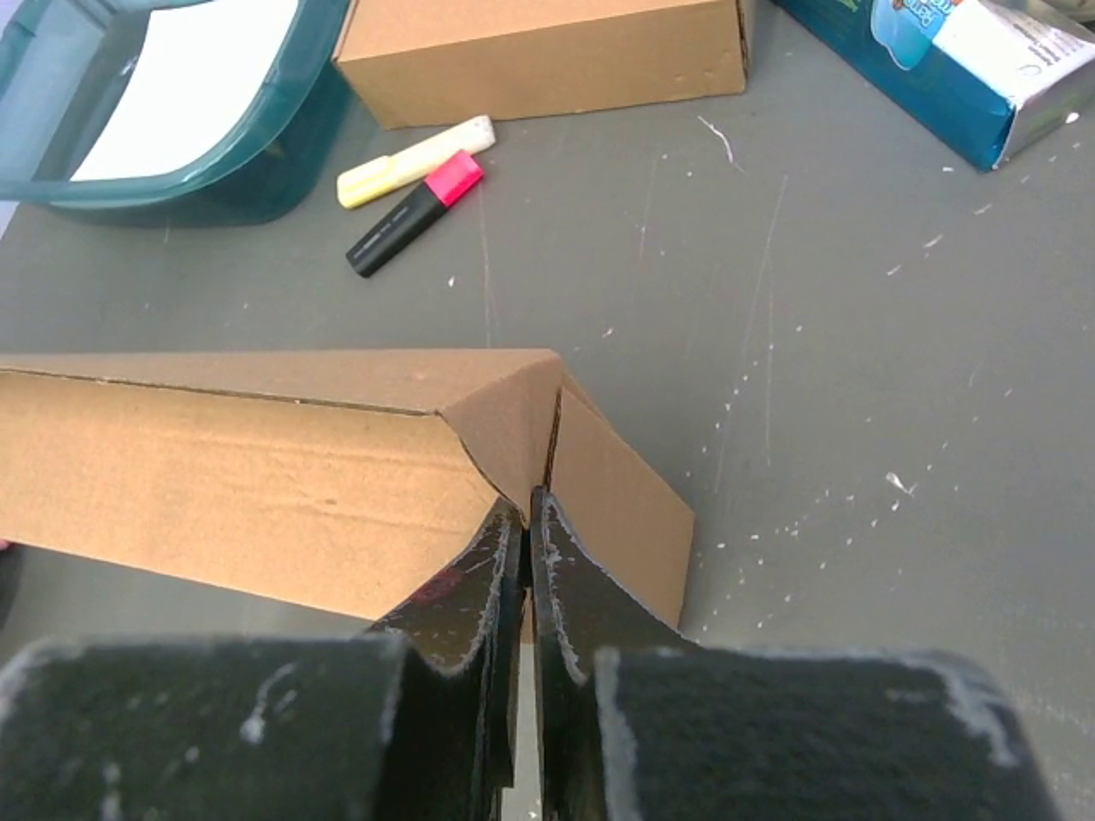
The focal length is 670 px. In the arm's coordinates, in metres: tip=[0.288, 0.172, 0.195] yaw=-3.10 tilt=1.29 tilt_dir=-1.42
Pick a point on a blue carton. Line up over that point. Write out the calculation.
Blue carton: pixel (986, 72)
Going straight down, the gripper lands at: (530, 507)
Error right in the image ≈ 0.164 m
Error up in the image ≈ 0.220 m
Image right, in the arm's axes = (cos(yaw), sin(yaw)) = (cos(-3.10), sin(-3.10)) = (-0.999, -0.042)
Image up, in the arm's axes = (-sin(yaw), cos(yaw)) = (0.042, -0.999)
Move = error right × image right + error up × image up = 0.164 × (-0.999, -0.042) + 0.220 × (0.042, -0.999) = (-0.155, -0.227) m
Target = tip + move = (0.288, 0.172) + (-0.155, -0.227) = (0.133, -0.055) m
Distance to move = √((-0.155)² + (-0.227)²) = 0.275 m
Lined up before moving (within 0.02 m)? 0.275 ≥ 0.02, so no
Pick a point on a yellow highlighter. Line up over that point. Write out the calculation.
Yellow highlighter: pixel (382, 175)
Going straight down, the gripper lands at: (530, 507)
Error right in the image ≈ -0.175 m
Error up in the image ≈ 0.288 m
Image right, in the arm's axes = (cos(yaw), sin(yaw)) = (cos(-3.10), sin(-3.10)) = (-0.999, -0.042)
Image up, in the arm's axes = (-sin(yaw), cos(yaw)) = (0.042, -0.999)
Move = error right × image right + error up × image up = -0.175 × (-0.999, -0.042) + 0.288 × (0.042, -0.999) = (0.187, -0.280) m
Target = tip + move = (0.288, 0.172) + (0.187, -0.280) = (0.475, -0.108) m
Distance to move = √(0.187² + (-0.280)²) = 0.337 m
Lined up before moving (within 0.02 m)? 0.337 ≥ 0.02, so no
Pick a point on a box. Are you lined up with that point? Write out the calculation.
Box: pixel (423, 60)
Going straight down, the gripper lands at: (530, 507)
Error right in the image ≈ -0.123 m
Error up in the image ≈ 0.329 m
Image right, in the arm's axes = (cos(yaw), sin(yaw)) = (cos(-3.10), sin(-3.10)) = (-0.999, -0.042)
Image up, in the arm's axes = (-sin(yaw), cos(yaw)) = (0.042, -0.999)
Move = error right × image right + error up × image up = -0.123 × (-0.999, -0.042) + 0.329 × (0.042, -0.999) = (0.137, -0.324) m
Target = tip + move = (0.288, 0.172) + (0.137, -0.324) = (0.425, -0.152) m
Distance to move = √(0.137² + (-0.324)²) = 0.352 m
Lined up (within 0.02 m)? 0.352 ≥ 0.02, so no
